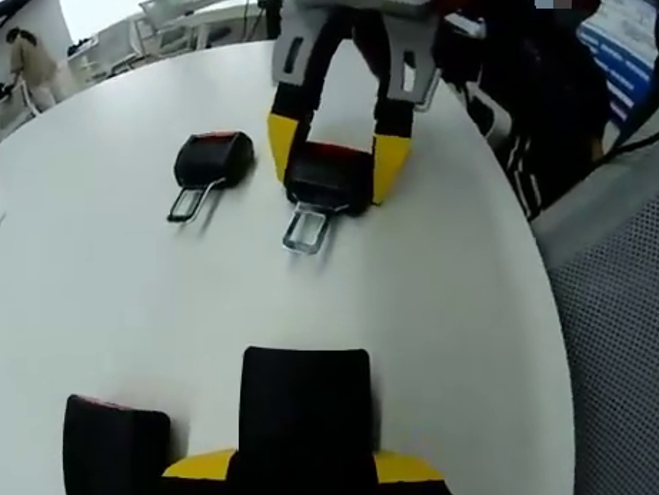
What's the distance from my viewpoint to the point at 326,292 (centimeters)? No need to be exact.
16 cm
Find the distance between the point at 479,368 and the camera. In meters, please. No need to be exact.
0.14 m
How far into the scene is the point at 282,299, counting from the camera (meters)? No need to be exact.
0.16 m
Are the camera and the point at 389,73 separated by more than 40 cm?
no
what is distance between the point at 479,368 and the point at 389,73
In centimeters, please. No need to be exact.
17 cm
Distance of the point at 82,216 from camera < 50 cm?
yes
